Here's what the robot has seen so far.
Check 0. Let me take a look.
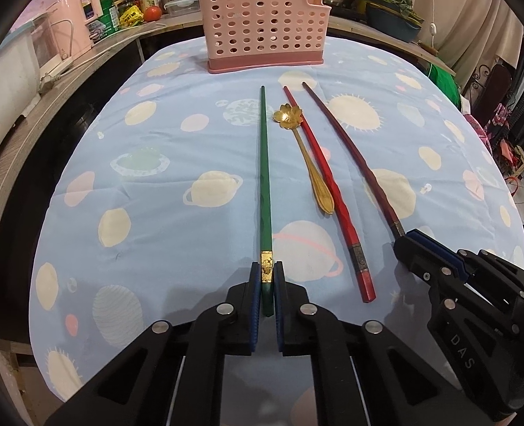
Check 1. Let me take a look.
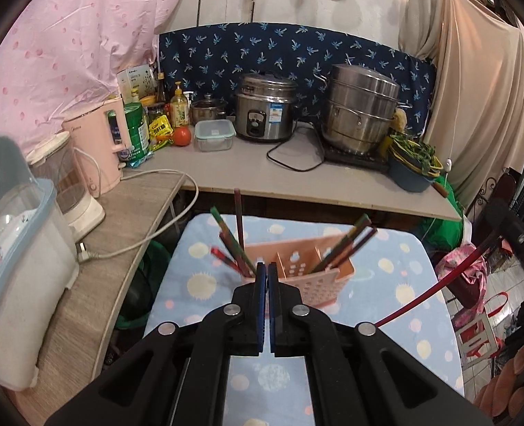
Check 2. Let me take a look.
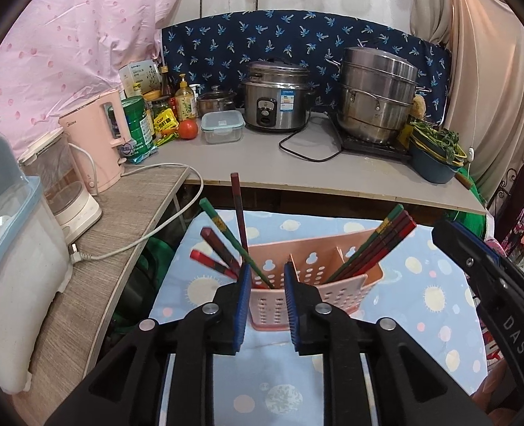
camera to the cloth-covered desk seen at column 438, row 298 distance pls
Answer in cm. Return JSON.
{"value_cm": 29.3}
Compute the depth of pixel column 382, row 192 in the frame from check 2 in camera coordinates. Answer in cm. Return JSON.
{"value_cm": 50.7}
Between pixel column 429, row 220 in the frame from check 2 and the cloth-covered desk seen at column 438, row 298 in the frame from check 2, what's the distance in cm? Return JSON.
{"value_cm": 51.6}
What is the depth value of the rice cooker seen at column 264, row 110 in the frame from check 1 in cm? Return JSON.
{"value_cm": 70.8}
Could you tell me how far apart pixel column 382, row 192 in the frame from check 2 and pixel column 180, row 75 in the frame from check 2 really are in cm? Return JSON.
{"value_cm": 86.7}
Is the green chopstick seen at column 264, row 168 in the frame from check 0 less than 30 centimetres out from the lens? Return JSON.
{"value": true}
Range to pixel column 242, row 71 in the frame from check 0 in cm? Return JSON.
{"value_cm": 24.9}
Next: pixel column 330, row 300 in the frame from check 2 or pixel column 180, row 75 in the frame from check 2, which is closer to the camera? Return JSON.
{"value": "pixel column 330, row 300 in the frame from check 2"}
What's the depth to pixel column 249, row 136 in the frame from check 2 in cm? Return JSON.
{"value_cm": 72.9}
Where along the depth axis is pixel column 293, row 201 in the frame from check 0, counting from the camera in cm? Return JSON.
{"value_cm": 15.2}
